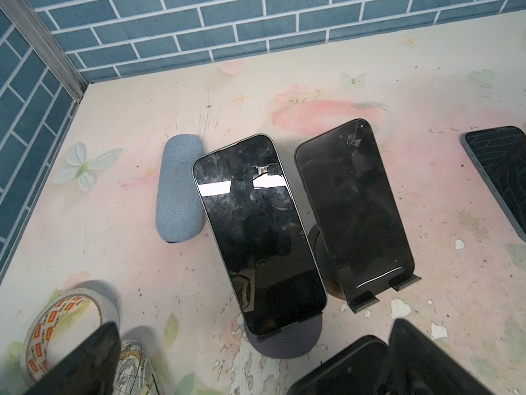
With the gripper at the image centre, which of its sides is more likely to bump the tape roll, left or right?

left

If the gripper were lined up over the tape roll but meant to reach the dark phone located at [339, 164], which way should it shift in the image, right or left?

right

Measuring the dark phone's sideways offset from the gripper along the camera's right-to-left axis, is it positive or negative?

negative

If the image is covered over from the bottom upward, is the tape roll hidden before the dark phone?

yes

